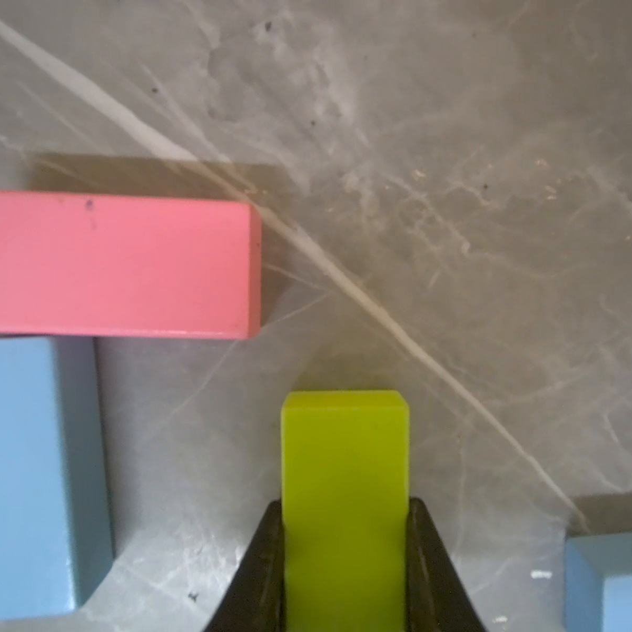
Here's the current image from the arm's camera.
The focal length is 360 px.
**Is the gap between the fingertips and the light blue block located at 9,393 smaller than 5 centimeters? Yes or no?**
No

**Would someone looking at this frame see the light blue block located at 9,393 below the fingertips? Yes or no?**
No.

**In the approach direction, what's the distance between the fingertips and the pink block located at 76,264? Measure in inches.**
0.4 inches more.

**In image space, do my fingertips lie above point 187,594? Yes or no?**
Yes.

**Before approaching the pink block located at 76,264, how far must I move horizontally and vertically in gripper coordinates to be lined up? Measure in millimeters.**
The gripper should go 57 millimeters left and 63 millimeters up.

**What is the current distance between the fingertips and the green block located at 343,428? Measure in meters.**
Approximately 0.033 meters.

